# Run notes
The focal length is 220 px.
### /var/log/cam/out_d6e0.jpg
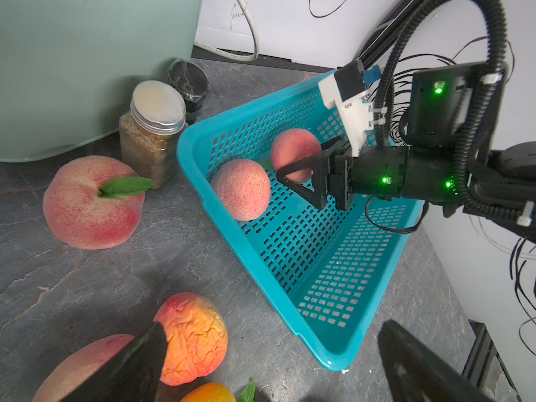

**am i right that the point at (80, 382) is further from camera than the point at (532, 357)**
No.

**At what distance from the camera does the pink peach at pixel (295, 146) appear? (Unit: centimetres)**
29.4 cm.

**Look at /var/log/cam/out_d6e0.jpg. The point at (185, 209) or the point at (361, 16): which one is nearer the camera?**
The point at (185, 209).

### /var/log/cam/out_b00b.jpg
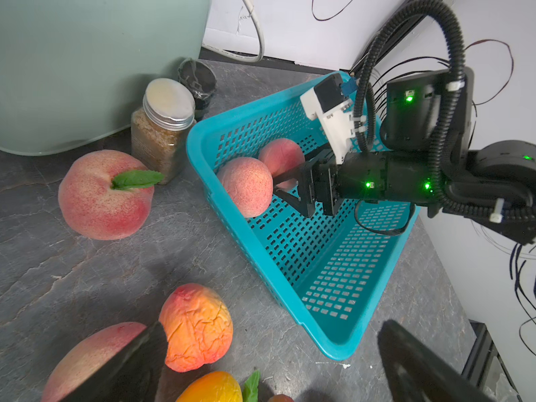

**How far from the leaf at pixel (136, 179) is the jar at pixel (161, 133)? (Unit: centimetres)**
4.7 cm.

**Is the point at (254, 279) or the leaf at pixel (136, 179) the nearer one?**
The leaf at pixel (136, 179).

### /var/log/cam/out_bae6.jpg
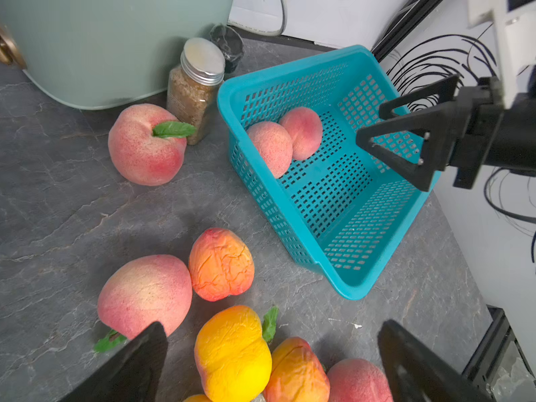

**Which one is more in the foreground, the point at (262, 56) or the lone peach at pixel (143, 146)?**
The lone peach at pixel (143, 146).

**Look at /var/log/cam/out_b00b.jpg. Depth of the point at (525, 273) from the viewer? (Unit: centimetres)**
48.9 cm.

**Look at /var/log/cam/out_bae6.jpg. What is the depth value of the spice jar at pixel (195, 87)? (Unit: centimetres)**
23.6 cm.

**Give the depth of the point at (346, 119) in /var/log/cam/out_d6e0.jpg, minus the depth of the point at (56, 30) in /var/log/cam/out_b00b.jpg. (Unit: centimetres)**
10.4 cm.

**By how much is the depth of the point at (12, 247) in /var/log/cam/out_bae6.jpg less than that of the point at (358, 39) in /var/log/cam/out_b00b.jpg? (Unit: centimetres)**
40.4 cm.

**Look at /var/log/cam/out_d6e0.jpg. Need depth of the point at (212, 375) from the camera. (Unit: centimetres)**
24.7 cm.

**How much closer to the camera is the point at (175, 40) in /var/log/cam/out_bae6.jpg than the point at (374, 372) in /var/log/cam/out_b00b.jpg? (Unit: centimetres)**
10.9 cm.

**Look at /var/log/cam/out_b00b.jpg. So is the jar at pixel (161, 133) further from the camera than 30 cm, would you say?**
No.

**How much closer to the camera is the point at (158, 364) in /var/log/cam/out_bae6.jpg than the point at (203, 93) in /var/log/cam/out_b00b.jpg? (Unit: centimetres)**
14.4 cm.

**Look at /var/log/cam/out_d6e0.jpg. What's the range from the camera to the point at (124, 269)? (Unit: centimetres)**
23.8 cm.

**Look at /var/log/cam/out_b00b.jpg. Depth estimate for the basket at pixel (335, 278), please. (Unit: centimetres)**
31.8 cm.

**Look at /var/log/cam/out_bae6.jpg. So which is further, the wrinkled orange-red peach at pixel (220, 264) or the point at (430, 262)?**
The point at (430, 262).

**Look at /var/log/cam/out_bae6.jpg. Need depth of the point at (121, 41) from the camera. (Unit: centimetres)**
21.2 cm.

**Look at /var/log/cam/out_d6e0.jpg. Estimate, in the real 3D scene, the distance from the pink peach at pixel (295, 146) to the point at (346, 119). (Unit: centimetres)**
7.0 cm.

